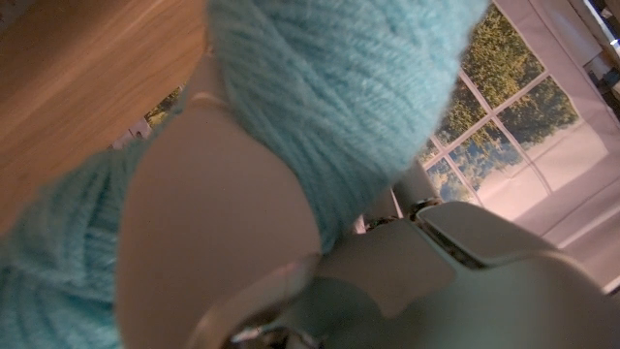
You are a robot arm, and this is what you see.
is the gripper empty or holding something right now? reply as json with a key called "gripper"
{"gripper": "holding something"}

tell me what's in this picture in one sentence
a close-up of fuzzy light blue yarn by a pale robot gripper, with a wooden surface on one side and a paned window with trees outside on the other.

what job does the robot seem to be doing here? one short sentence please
it seems to be picking up or moving some yarn.

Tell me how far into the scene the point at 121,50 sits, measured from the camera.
about 365 millimeters

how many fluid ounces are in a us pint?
16 fluid ounces

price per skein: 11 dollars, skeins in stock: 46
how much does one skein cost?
11 dollars

